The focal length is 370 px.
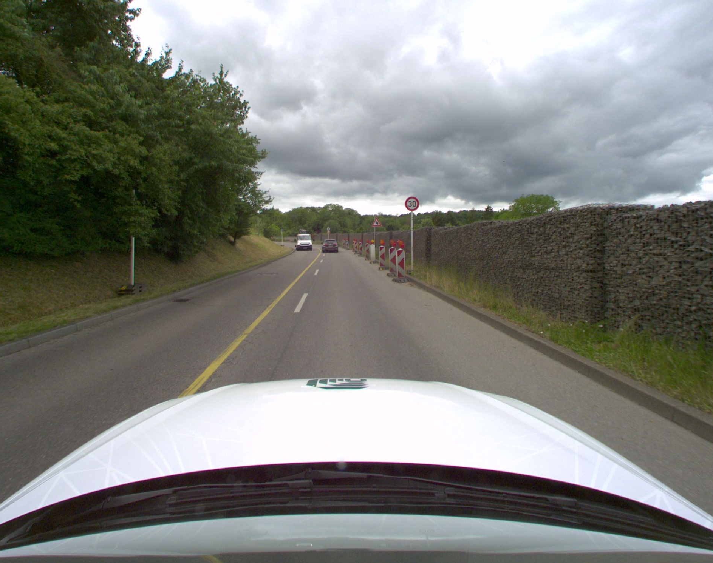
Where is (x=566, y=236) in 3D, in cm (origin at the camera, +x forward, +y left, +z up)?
(647, -356, 78)

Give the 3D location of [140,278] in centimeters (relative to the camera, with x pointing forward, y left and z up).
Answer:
(1165, 714, 8)

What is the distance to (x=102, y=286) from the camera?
9763 mm

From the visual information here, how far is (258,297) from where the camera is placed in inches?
406

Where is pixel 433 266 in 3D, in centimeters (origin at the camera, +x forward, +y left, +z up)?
(1317, -266, 55)

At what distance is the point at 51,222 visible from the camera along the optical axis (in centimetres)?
864

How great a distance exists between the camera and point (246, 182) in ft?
51.6

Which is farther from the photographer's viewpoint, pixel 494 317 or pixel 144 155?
pixel 144 155

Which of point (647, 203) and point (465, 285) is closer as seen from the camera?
point (647, 203)

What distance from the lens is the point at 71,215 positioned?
9.24 m

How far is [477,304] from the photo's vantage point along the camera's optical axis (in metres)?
8.17

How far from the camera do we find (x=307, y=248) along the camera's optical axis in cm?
4758

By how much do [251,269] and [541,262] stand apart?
15662mm

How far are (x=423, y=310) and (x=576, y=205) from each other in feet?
12.0

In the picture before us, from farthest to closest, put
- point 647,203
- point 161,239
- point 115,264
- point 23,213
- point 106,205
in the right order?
1. point 161,239
2. point 115,264
3. point 106,205
4. point 23,213
5. point 647,203

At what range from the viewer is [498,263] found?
9007mm

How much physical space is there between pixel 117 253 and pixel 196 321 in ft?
23.8

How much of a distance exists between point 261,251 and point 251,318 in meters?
27.5

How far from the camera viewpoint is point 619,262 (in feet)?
18.5

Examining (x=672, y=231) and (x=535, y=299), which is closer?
(x=672, y=231)

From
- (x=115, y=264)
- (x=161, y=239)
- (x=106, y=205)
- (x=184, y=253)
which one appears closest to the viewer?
(x=106, y=205)

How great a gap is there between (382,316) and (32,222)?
8.98m

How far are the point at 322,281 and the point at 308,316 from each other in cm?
667
